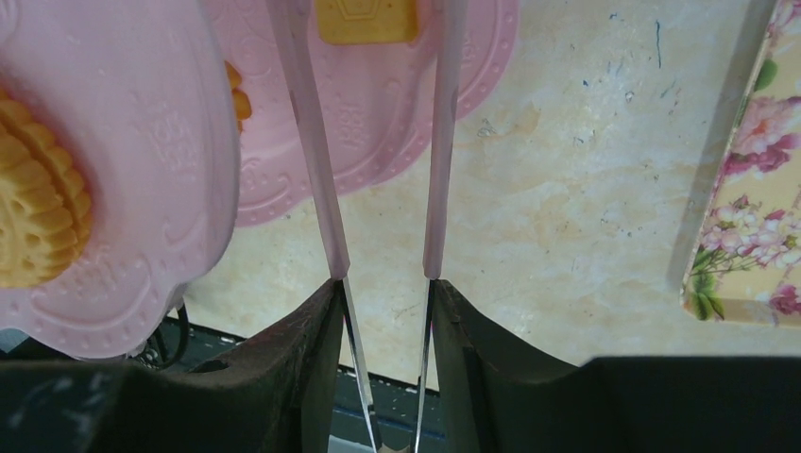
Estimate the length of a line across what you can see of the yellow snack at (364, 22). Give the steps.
Actual size ≈ 3.5 cm
Edge pixels: (317, 22), (417, 22)
Size in pixels = 417 − 317 = 100 px
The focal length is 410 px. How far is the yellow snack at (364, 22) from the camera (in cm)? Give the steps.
Depth = focal length × actual size ÷ size in pixels = 410 × 3.5 ÷ 100 = 14.3 cm
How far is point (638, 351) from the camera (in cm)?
32.7
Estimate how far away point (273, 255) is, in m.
0.356
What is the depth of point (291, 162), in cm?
17.8
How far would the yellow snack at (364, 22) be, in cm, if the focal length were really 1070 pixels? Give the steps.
Depth = focal length × actual size ÷ size in pixels = 1070 × 3.5 ÷ 100 = 37.5 cm
